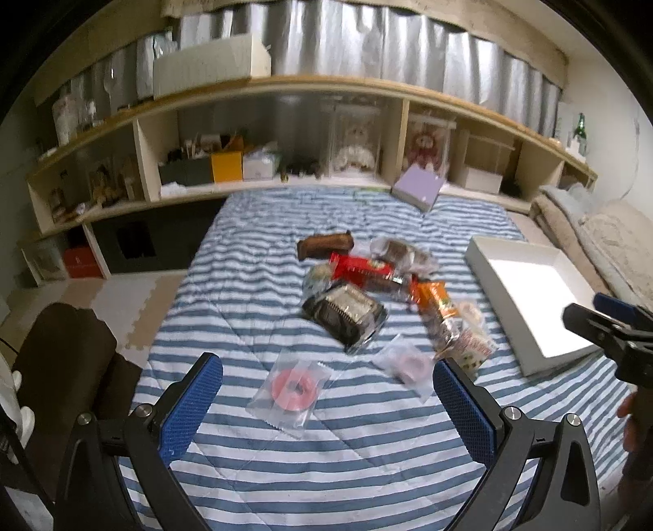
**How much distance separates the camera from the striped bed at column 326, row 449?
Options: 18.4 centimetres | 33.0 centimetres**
18.4 centimetres

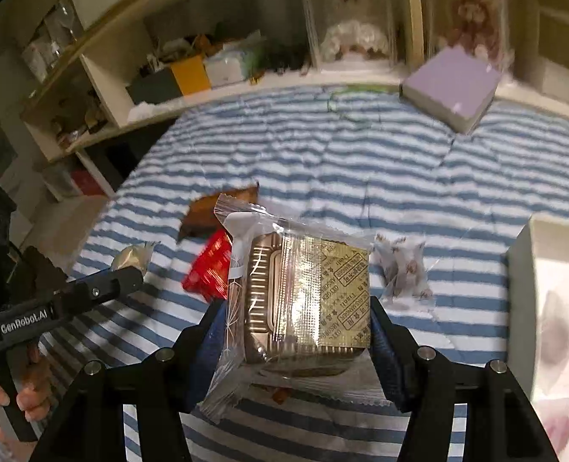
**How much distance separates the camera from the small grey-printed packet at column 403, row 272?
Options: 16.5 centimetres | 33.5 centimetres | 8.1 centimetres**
16.5 centimetres

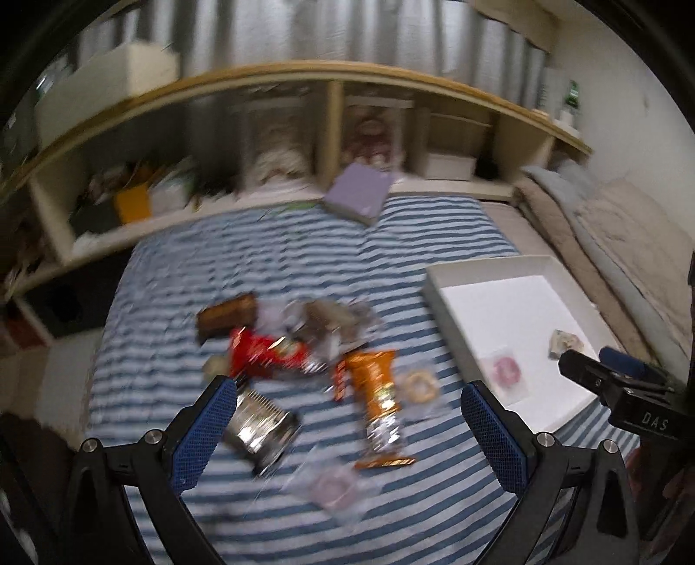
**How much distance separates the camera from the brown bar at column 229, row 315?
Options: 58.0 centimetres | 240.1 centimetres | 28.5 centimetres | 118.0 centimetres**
28.5 centimetres

